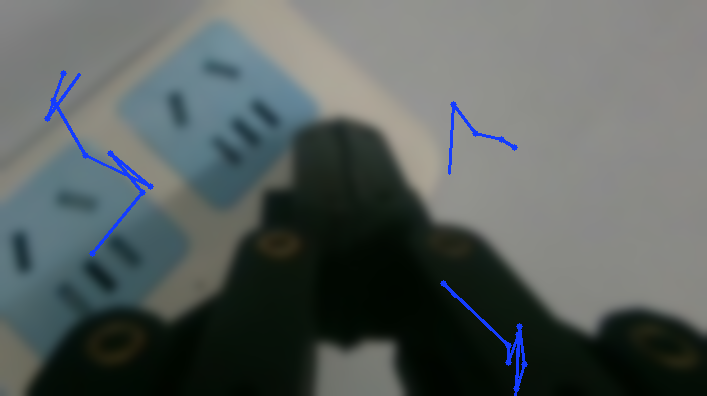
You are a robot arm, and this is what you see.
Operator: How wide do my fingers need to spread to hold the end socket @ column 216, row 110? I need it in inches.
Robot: 1.3
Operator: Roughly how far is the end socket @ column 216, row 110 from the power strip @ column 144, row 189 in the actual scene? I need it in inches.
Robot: 0.9
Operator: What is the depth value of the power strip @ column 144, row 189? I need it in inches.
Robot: 4.1
